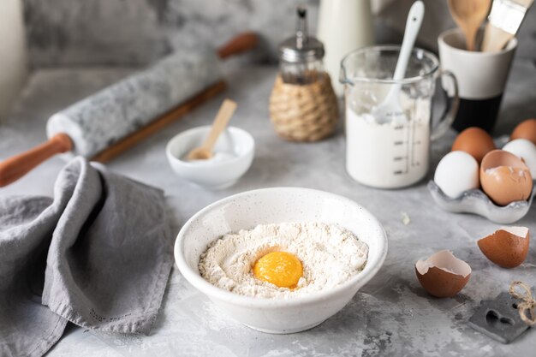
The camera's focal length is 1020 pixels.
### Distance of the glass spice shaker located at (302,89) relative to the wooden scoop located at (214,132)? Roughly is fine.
Roughly 11 centimeters.

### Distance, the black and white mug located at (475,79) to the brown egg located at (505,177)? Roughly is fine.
Around 17 centimeters.

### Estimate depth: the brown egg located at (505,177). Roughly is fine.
It's roughly 94 centimeters from the lens.

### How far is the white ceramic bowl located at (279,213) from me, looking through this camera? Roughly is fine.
92 centimeters.

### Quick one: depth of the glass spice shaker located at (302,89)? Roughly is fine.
Maybe 110 centimeters.

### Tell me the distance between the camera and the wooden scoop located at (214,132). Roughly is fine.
109 centimeters, roughly.

